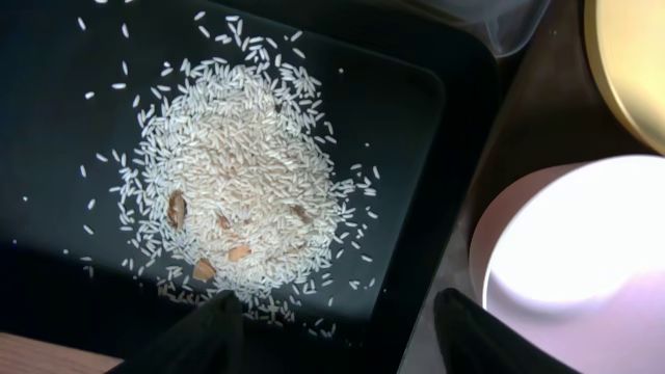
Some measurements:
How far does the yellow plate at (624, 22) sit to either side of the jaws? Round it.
right: 15 cm

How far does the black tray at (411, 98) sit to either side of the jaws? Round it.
right: 4 cm

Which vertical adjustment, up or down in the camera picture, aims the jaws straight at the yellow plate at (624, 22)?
up

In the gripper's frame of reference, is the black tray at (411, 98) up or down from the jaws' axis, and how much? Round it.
up: 4 cm

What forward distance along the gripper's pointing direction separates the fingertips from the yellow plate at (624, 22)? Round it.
12 cm

